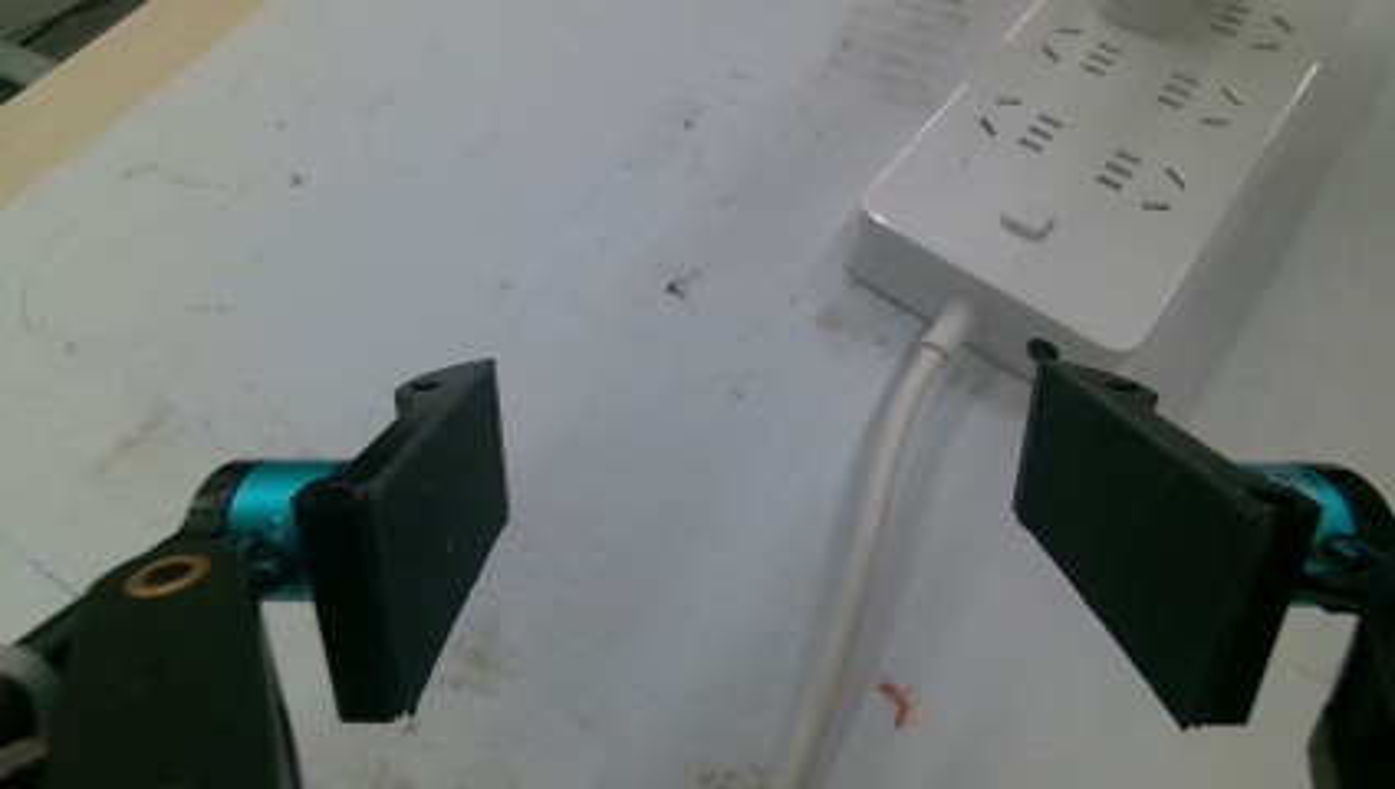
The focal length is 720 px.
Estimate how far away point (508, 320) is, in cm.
23.4
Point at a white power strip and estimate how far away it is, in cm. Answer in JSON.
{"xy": [1054, 198], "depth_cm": 20.8}
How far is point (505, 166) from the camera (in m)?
0.266
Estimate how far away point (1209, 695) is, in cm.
7.3
